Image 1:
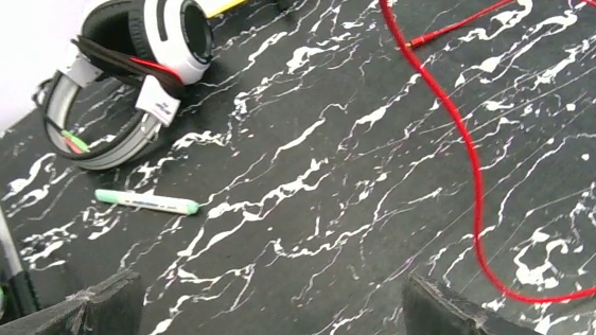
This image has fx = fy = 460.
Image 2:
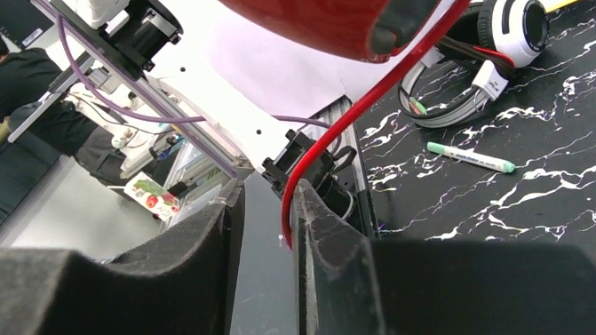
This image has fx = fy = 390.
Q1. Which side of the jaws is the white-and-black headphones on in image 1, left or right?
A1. left

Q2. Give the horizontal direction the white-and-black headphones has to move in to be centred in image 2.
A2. left

